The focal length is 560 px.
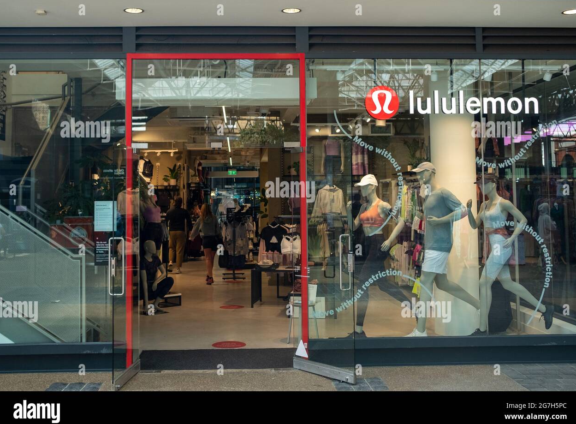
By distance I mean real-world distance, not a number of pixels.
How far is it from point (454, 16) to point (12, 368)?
525 cm

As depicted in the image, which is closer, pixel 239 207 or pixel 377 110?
pixel 377 110

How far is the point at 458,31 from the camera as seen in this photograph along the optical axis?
5.48 m

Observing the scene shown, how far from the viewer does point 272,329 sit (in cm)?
691

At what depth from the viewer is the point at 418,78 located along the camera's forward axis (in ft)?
18.1

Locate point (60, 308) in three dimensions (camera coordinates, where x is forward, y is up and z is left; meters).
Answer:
(5.33, -0.92, 2.16)

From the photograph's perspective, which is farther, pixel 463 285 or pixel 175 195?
pixel 175 195

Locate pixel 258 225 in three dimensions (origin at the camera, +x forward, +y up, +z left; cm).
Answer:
(1446, -35, 76)

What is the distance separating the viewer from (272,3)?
4.78 m

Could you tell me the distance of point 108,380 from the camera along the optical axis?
16.3 feet

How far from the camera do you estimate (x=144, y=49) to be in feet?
17.8

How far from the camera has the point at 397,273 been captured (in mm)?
5477

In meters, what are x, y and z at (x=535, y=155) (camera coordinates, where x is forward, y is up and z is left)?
(5.56, 0.56, -2.46)

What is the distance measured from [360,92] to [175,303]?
474 cm

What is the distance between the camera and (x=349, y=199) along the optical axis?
5.47 metres

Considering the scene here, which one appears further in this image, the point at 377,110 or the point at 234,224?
the point at 234,224

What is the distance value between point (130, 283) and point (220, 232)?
6126 mm

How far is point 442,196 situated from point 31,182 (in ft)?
13.2

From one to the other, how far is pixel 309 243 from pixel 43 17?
319 cm

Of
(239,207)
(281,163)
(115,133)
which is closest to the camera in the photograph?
(115,133)

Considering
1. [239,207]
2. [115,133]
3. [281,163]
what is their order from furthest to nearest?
1. [239,207]
2. [281,163]
3. [115,133]

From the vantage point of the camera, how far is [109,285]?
522 cm

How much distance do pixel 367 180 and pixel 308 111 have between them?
2.91ft
